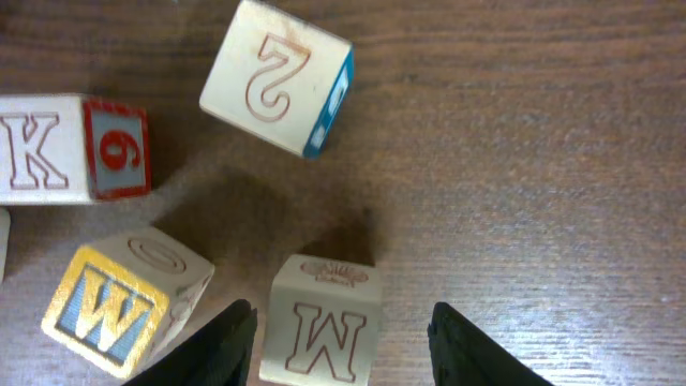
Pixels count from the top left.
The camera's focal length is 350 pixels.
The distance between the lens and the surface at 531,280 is 123mm.
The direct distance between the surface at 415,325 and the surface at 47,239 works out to 140mm.
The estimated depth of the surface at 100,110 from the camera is 101mm.
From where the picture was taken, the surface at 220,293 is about 128mm away.
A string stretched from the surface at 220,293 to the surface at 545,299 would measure 117mm.
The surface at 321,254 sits 126mm from the camera.
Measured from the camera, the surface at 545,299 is 123mm away.
